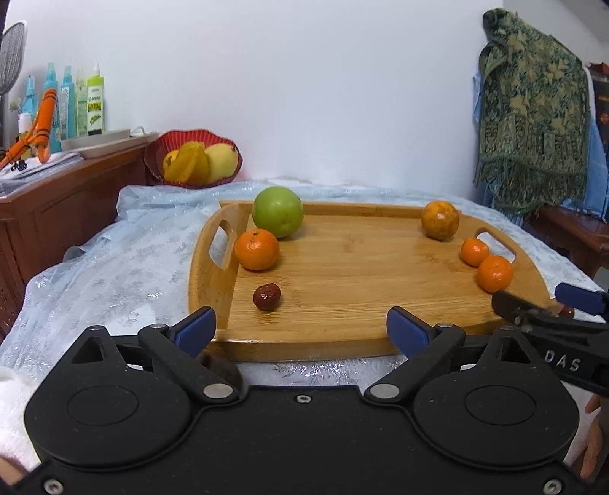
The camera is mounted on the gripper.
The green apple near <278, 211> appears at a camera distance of 30.3cm.
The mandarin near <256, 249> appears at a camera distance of 25.5cm.
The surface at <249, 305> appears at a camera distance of 22.4cm.
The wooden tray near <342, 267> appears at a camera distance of 28.5cm.
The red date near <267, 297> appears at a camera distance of 21.2cm.
